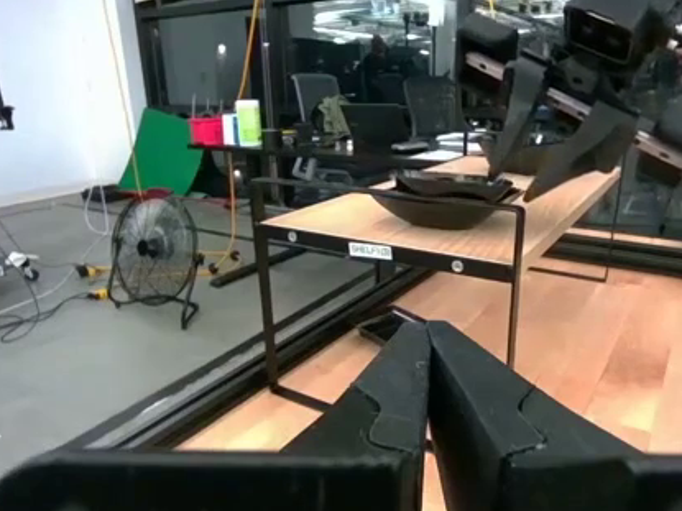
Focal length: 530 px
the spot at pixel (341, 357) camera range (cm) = 50.1
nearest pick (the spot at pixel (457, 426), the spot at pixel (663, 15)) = spot at pixel (457, 426)
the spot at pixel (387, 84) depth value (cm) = 383.2
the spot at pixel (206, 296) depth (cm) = 312.9
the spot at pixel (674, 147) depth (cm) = 34.0
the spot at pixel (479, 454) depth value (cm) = 6.5
